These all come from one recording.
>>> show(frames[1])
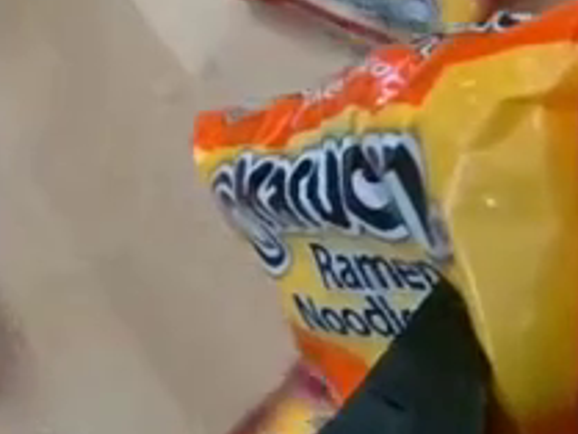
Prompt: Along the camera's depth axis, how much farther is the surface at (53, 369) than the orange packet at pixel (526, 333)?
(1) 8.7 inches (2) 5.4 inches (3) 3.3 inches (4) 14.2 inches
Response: (4)

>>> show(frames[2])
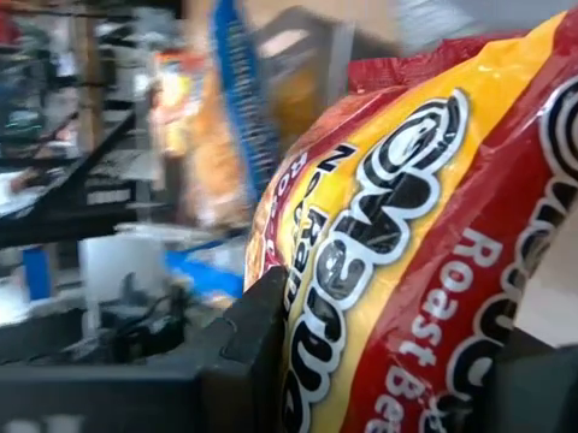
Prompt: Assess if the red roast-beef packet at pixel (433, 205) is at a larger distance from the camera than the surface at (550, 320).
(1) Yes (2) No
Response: (2)

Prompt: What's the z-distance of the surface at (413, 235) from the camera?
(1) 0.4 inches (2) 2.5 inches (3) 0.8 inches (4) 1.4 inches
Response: (2)

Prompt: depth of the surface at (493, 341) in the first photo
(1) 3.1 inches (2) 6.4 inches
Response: (1)

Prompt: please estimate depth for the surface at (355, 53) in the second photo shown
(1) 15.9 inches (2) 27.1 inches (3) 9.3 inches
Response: (3)

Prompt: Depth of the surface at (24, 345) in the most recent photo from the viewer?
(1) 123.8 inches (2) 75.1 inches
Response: (1)

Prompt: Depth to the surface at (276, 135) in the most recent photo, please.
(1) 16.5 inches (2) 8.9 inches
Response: (2)

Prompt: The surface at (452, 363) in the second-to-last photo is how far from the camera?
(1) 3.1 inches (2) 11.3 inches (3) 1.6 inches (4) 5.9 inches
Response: (1)

